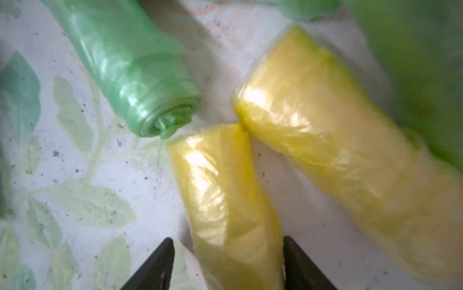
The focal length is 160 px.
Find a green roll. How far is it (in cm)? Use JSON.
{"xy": [131, 56], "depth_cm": 6.1}
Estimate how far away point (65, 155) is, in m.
0.106
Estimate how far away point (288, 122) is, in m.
0.056
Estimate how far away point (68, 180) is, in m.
0.108
